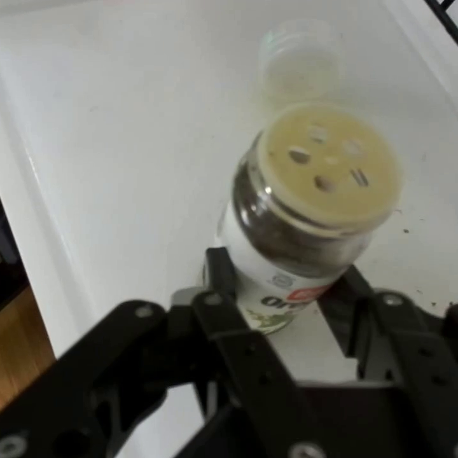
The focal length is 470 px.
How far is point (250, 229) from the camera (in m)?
0.129
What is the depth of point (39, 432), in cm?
8.1
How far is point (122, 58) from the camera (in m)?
0.258
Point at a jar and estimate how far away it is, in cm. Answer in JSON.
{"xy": [319, 180], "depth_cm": 11.8}
